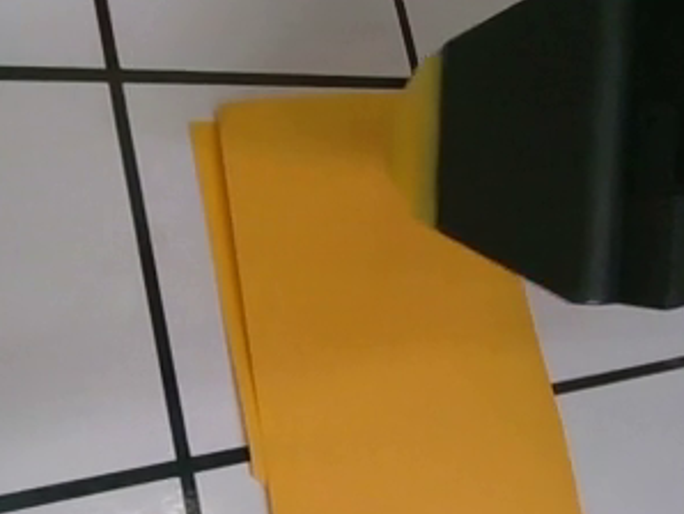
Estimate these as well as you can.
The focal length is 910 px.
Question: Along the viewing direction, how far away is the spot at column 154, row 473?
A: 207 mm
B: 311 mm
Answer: A: 207 mm

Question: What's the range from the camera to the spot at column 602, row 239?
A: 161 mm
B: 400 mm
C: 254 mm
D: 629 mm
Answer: A: 161 mm

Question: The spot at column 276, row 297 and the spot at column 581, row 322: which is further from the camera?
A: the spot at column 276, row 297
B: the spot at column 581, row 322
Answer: B: the spot at column 581, row 322

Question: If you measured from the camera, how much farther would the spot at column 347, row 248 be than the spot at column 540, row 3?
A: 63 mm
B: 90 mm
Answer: B: 90 mm

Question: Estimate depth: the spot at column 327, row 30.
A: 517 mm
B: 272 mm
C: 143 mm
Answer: B: 272 mm

